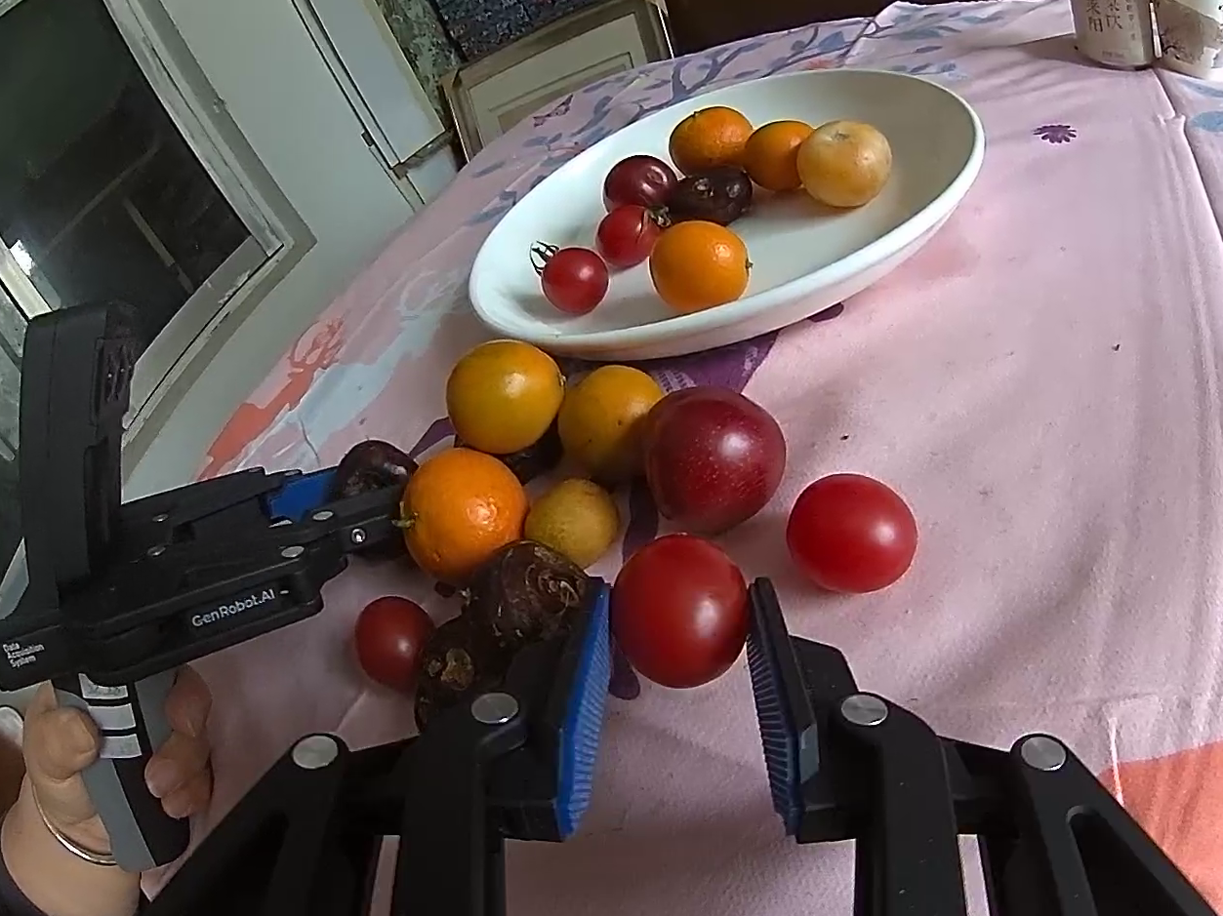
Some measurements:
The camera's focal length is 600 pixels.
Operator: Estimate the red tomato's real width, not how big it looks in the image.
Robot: Around 0.026 meters
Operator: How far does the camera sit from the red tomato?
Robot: Around 0.108 meters
